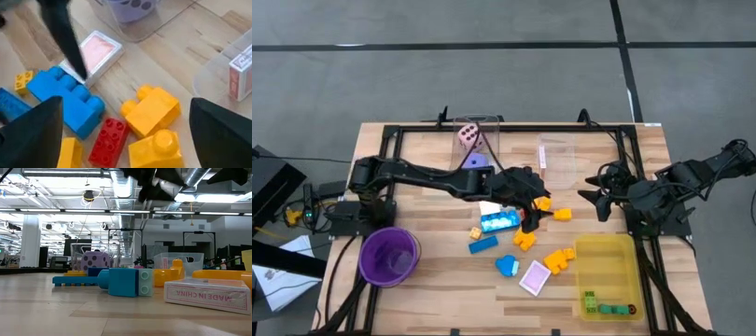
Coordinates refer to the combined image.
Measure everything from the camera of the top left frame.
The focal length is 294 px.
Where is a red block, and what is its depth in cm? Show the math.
Location: (109, 142)
Edges: (100, 167), (119, 120)
Apparent span = sqrt((119 - 100)^2 + (167 - 120)^2) = 51 px
Real span ≈ 6.5 cm
Distance from the camera = focal length * real span / apparent span = 294 * 6.5 / 51 = 37.5 cm
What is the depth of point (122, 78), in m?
0.456
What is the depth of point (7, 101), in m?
0.480
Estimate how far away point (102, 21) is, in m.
0.544
